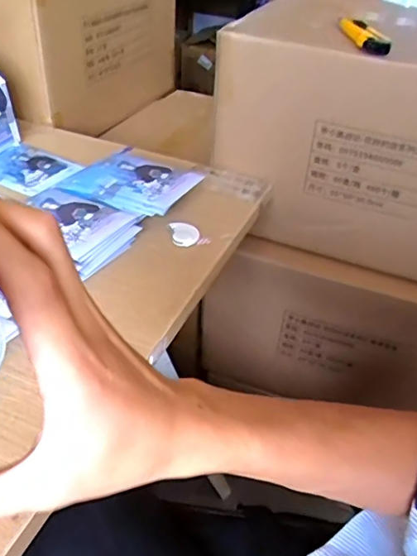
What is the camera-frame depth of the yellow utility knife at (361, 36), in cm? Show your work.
Edges: (340, 19), (388, 54)
Actual size across the view ~ 7.7 cm
Apparent size = sqrt((388 - 340)**2 + (54 - 19)**2) = 59 px
Focal length ~ 510 px
Distance = focal length * actual size / apparent size = 510 * 7.7 / 59 = 66.6 cm
